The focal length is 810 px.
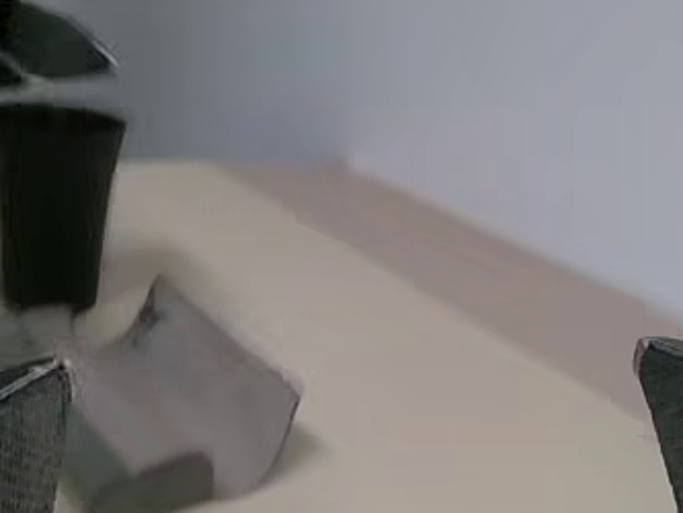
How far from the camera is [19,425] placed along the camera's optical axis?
0.257 ft

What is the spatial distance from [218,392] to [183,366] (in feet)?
0.10

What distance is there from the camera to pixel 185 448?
1.194 ft

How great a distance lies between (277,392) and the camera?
0.39 metres

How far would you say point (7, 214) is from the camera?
44.6cm

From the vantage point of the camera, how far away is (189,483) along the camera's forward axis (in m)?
0.33

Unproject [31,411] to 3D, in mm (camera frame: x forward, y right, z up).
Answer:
(83, -33, -16)

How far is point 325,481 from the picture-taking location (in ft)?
1.21

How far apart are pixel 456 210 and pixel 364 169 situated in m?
0.12

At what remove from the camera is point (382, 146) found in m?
0.86

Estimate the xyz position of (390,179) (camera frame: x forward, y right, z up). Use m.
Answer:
(0.852, 0.050, 0.077)

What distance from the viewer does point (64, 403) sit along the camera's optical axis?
9.6 cm

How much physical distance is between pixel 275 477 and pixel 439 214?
48.7cm

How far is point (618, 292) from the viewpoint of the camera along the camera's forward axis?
0.69 metres

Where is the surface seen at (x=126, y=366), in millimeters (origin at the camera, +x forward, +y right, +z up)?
(428, -116, -59)
